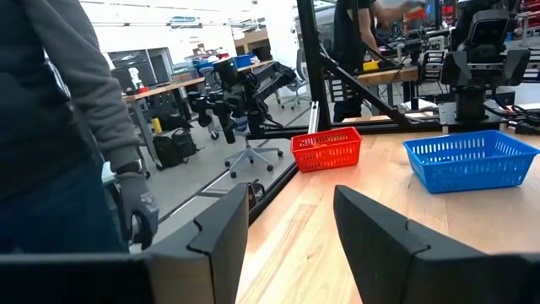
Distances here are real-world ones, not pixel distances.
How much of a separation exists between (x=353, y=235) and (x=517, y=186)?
463 mm

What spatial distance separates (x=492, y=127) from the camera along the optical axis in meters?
0.605

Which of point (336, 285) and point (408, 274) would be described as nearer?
point (408, 274)

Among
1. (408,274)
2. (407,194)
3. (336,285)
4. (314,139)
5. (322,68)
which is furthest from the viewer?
(322,68)

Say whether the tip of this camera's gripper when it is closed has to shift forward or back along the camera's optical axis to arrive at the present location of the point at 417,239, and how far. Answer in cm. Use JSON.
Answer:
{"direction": "back", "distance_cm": 4.7}

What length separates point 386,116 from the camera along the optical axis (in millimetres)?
797

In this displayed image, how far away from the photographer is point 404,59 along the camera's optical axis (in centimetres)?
196.4

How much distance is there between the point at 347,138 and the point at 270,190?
0.247 meters

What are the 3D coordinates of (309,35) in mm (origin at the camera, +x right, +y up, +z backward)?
(109, 305, -735)

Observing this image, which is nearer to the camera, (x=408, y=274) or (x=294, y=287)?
(x=408, y=274)

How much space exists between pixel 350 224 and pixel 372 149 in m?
0.596

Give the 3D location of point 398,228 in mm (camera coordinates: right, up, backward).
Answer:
(32, -20, -68)

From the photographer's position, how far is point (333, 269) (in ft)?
1.021

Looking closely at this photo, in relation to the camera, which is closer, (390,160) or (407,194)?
(407,194)

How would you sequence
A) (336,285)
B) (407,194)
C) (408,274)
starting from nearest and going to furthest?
1. (408,274)
2. (336,285)
3. (407,194)

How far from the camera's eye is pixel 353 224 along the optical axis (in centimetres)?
8.6

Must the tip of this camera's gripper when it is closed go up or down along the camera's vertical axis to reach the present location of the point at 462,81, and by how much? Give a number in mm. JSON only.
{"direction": "up", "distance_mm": 143}

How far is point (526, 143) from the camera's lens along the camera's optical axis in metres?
0.393

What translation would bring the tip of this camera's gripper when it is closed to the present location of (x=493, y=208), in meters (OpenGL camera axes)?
(0.292, -0.060, -0.258)

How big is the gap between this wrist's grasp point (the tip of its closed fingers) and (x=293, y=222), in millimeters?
328

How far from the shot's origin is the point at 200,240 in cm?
6.4

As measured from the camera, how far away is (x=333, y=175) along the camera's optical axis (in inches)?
22.27

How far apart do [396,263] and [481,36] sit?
0.590 m

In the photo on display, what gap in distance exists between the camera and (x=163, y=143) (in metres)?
3.358

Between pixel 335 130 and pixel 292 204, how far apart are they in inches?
10.35

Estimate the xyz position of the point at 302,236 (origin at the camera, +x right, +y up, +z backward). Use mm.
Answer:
(47, -121, -382)

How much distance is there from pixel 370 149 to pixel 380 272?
619 mm
